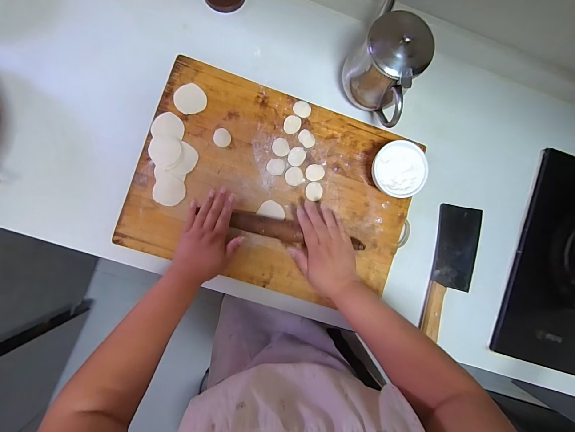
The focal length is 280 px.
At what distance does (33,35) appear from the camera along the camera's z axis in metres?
0.508

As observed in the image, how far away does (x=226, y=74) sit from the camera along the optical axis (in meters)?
0.519

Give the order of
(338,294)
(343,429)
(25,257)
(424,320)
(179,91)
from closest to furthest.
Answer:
(343,429), (338,294), (179,91), (424,320), (25,257)

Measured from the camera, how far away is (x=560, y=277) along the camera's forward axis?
585mm

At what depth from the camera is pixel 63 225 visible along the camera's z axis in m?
0.521

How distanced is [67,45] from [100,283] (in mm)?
1013

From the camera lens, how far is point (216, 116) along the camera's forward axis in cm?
51.3

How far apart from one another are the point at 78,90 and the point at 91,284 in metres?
0.968

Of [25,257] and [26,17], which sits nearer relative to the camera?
[26,17]

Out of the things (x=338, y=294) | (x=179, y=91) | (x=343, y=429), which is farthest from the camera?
(x=179, y=91)

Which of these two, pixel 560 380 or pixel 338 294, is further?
pixel 560 380

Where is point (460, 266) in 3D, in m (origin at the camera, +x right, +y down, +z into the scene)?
(0.349, 0.102, 0.572)

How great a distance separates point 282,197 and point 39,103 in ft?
1.543

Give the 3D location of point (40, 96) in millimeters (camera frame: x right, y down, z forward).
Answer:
(-448, -216, 511)

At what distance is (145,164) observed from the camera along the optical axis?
0.498 metres

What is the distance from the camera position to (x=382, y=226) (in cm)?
54.8

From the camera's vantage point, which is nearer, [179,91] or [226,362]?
[179,91]

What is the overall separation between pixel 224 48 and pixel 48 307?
3.268ft

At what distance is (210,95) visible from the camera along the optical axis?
0.512 m

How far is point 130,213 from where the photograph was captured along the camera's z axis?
495 millimetres

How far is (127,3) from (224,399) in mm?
660

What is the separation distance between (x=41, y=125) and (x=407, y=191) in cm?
66.8

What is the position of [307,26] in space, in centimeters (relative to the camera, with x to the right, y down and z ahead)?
(3.9, -37.7, 56.2)
